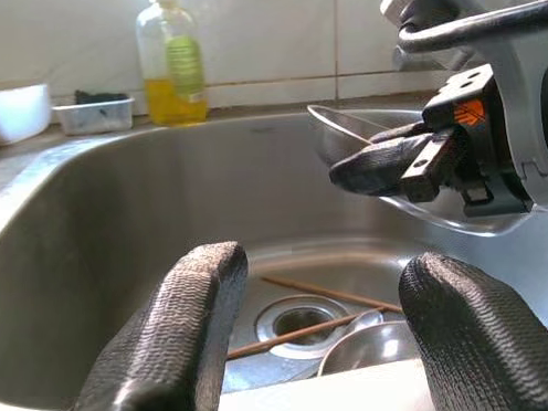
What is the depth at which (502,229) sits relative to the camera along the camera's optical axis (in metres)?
0.205

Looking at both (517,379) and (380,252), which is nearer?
(517,379)

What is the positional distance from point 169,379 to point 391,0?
0.165m

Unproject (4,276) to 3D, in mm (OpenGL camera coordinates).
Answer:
(-147, -39, -252)

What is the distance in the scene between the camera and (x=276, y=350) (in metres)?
0.456

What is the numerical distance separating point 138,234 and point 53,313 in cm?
18.5

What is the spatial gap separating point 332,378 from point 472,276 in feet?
0.228

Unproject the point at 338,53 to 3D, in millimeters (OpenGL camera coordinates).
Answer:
(85, 198, -590)

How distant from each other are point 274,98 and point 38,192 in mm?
338

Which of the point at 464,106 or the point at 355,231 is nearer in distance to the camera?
the point at 464,106

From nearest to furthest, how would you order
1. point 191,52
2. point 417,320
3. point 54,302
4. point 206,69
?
point 417,320 → point 54,302 → point 191,52 → point 206,69

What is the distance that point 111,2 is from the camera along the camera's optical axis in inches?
20.44

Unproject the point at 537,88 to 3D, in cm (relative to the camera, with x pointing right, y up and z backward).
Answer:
(9.3, 4.1, -15.6)

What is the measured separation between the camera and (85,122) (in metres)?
0.485

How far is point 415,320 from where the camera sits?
0.320ft

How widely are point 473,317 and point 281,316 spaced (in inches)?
17.76

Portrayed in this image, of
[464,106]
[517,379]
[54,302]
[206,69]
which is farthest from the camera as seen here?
[206,69]

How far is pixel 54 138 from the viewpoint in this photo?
1.571 ft

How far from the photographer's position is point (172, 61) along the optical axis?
1.610ft

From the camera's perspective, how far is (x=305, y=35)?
0.575m

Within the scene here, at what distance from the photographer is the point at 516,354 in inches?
2.37

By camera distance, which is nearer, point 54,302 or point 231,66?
point 54,302
